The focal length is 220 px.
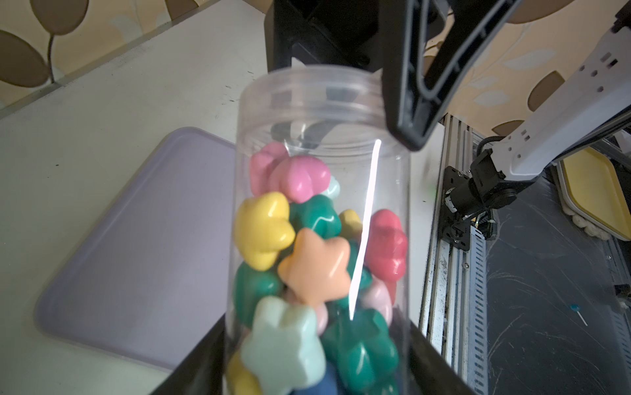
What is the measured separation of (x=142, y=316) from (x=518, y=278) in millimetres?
671

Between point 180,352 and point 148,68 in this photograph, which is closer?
point 180,352

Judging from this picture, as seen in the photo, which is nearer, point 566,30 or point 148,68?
point 148,68

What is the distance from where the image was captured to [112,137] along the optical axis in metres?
0.353

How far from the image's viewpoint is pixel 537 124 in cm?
32.1

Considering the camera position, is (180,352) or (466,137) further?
(466,137)

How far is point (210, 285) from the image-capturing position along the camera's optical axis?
0.303 m

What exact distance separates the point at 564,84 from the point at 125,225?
2.043 feet

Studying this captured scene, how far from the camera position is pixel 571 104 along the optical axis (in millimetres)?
283

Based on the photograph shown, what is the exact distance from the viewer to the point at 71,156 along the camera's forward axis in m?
0.324

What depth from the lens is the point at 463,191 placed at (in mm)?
457

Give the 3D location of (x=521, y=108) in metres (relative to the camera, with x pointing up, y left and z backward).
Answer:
(0.221, -0.555, -0.592)

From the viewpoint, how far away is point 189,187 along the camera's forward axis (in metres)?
0.349

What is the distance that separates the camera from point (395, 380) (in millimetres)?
66

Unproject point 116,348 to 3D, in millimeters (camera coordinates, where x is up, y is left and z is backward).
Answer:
(-162, 228, -252)

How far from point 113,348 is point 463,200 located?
59.4 centimetres

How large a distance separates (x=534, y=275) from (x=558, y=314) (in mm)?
76

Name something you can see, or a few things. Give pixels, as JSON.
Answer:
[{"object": "clear jar", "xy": [321, 113]}]
